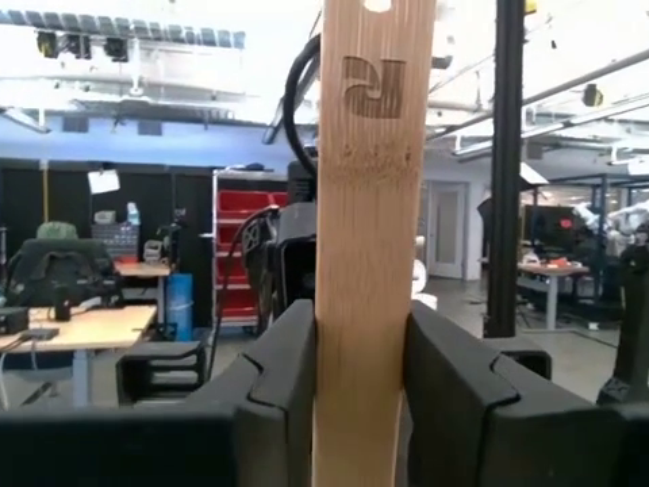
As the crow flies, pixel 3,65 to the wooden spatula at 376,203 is 5.9 metres.
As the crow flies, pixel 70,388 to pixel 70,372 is 0.6 metres.
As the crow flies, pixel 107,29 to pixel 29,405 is 3.4 metres.
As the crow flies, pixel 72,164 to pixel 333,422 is 5.5 metres.
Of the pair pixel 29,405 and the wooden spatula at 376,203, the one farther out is pixel 29,405.
